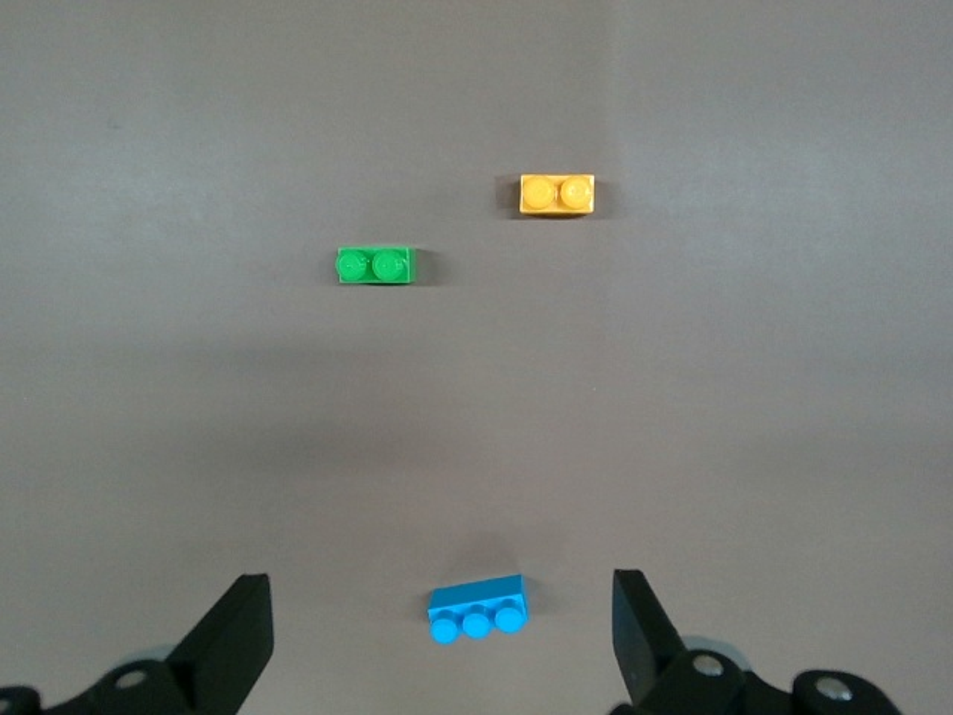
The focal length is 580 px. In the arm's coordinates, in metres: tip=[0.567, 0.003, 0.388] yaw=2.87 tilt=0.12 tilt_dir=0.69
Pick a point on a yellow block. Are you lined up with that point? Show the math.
Yellow block: at (547, 194)
Where the gripper would land: (498, 353)
Error right in the image ≈ 0.044 m
Error up in the image ≈ 0.142 m
Image right, in the arm's axes = (cos(yaw), sin(yaw)) = (cos(2.87), sin(2.87)) = (-0.963, 0.268)
Image up, in the arm's axes = (-sin(yaw), cos(yaw)) = (-0.268, -0.963)
Move = error right × image right + error up × image up = 0.044 × (-0.963, 0.268) + 0.142 × (-0.268, -0.963) = (-0.080, -0.125) m
Goal = tip + move = (0.567, 0.003) + (-0.080, -0.125) = (0.487, -0.122) m
Distance to move = √((-0.080)² + (-0.125)²) = 0.148 m
Lined up (within 0.02 m)? 0.148 ≥ 0.02, so no
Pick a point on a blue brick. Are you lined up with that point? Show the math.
Blue brick: at (478, 607)
Where the gripper would land: (498, 353)
Error right in the image ≈ -0.019 m
Error up in the image ≈ -0.239 m
Image right, in the arm's axes = (cos(yaw), sin(yaw)) = (cos(2.87), sin(2.87)) = (-0.963, 0.268)
Image up, in the arm's axes = (-sin(yaw), cos(yaw)) = (-0.268, -0.963)
Move = error right × image right + error up × image up = -0.019 × (-0.963, 0.268) + (-0.239) × (-0.268, -0.963) = (0.082, 0.225) m
Goal = tip + move = (0.567, 0.003) + (0.082, 0.225) = (0.649, 0.228) m
Distance to move = √(0.082² + 0.225²) = 0.239 m
Lined up (within 0.02 m)? 0.239 ≥ 0.02, so no
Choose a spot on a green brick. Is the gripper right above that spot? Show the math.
Green brick: at (362, 264)
Where the gripper would land: (498, 353)
Error right in the image ≈ -0.112 m
Error up in the image ≈ 0.087 m
Image right, in the arm's axes = (cos(yaw), sin(yaw)) = (cos(2.87), sin(2.87)) = (-0.963, 0.268)
Image up, in the arm's axes = (-sin(yaw), cos(yaw)) = (-0.268, -0.963)
Move = error right × image right + error up × image up = -0.112 × (-0.963, 0.268) + 0.087 × (-0.268, -0.963) = (0.085, -0.114) m
Goal = tip + move = (0.567, 0.003) + (0.085, -0.114) = (0.652, -0.111) m
Distance to move = √(0.085² + (-0.114)²) = 0.142 m
Lined up (within 0.02 m)? 0.142 ≥ 0.02, so no
